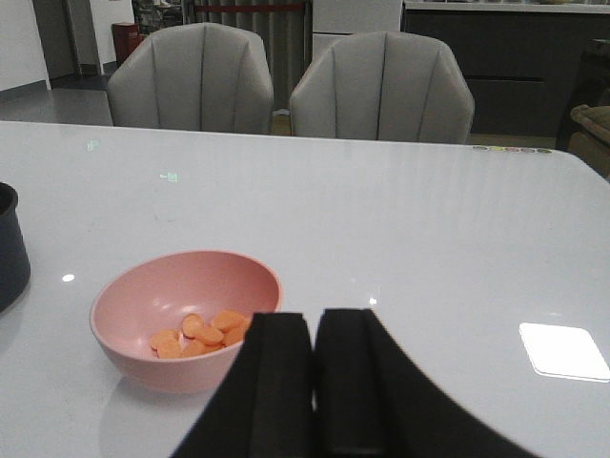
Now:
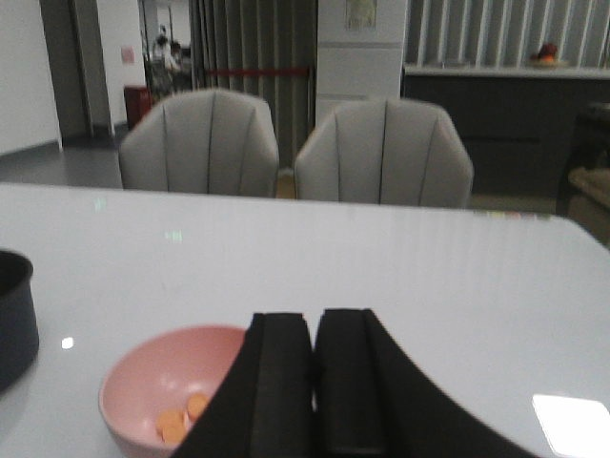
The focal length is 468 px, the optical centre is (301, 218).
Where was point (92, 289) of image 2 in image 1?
[84, 220]
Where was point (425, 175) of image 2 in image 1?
[424, 111]
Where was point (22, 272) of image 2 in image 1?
[7, 200]
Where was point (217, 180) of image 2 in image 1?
[210, 116]
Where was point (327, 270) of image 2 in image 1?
[322, 202]
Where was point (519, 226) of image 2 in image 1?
[519, 159]
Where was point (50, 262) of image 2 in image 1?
[39, 195]
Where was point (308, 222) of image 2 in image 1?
[303, 157]
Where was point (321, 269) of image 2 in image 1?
[316, 201]
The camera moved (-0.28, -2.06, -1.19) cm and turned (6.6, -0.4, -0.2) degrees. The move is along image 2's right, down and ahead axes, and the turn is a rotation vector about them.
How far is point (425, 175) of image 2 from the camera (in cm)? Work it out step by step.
In image 1: (424, 111)
Lens distortion: small
Without the rotation = (424, 111) rotated by (-6.6, 0.4, 0.2) degrees = (425, 167)
Shift in y = 167 − 175 = -8 px, too small to triangulate
Estimated depth ≈ 132.3 cm
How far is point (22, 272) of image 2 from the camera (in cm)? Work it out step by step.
In image 1: (7, 200)
Lens distortion: small
Without the rotation = (7, 200) rotated by (-6.6, 0.4, 0.2) degrees = (11, 253)
Shift in y = 253 − 272 = -19 px
Pixels from centre = 253 − 218 = 35 px
Depth = (focal length × move down − pixels from centre × move ahead) ÷ shift = (468 × (-2.06) − 35 × (-1.19)) ÷ (-19) = (-964.08 − (-41.65)) ÷ (-19) = -922.43 ÷ (-19) = 48.5 cm
